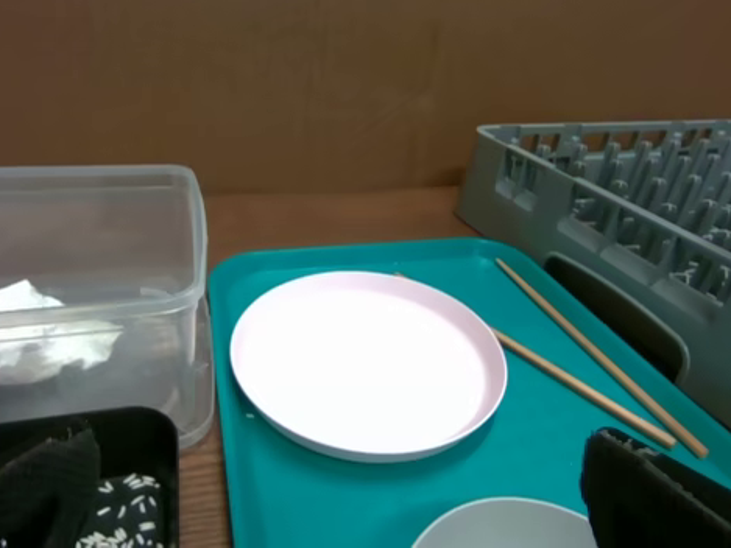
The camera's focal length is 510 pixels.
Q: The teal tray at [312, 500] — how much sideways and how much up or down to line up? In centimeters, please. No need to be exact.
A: left: 2 and down: 16
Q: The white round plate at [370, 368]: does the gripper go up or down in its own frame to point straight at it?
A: down
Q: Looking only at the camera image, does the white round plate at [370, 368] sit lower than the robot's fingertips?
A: no
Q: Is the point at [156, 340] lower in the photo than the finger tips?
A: no
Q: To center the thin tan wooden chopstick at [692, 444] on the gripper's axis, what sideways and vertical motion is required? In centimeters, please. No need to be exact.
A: right: 22 and down: 17
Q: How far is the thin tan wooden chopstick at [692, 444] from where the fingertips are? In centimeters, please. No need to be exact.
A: 33
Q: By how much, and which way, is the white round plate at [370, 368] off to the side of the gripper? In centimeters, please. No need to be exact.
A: right: 2
